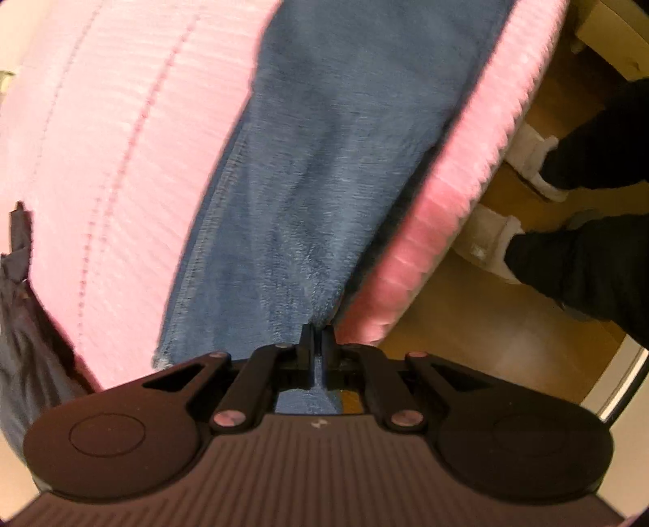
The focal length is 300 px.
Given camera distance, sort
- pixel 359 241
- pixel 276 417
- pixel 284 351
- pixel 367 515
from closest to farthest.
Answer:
pixel 367 515 → pixel 276 417 → pixel 284 351 → pixel 359 241

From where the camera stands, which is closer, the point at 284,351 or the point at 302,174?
the point at 284,351

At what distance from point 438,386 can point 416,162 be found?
0.114 metres

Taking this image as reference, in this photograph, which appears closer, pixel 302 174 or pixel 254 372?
pixel 254 372

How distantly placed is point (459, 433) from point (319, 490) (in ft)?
0.106

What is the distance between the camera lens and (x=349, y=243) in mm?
148

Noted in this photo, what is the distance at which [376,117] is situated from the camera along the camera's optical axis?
0.496 ft

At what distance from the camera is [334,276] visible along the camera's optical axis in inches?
5.86

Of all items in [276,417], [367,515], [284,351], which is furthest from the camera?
[284,351]

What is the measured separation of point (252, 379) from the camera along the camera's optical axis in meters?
0.081

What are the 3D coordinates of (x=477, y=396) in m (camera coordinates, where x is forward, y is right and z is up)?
(0.066, 0.040, -0.033)

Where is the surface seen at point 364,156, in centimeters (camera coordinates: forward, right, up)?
(15.2, 2.1, 6.0)

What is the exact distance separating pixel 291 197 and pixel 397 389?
120 millimetres

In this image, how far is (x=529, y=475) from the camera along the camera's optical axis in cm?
3.7

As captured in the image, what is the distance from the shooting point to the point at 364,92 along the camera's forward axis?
153 millimetres

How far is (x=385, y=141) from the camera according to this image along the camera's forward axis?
0.489 ft

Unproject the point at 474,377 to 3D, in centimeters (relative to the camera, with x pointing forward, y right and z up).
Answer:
(8.0, 4.6, -3.3)

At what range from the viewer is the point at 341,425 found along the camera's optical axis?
62mm

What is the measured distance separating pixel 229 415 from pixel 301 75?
0.185m

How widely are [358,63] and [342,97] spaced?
0.092ft

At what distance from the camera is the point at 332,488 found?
43 millimetres

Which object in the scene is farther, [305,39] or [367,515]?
[305,39]
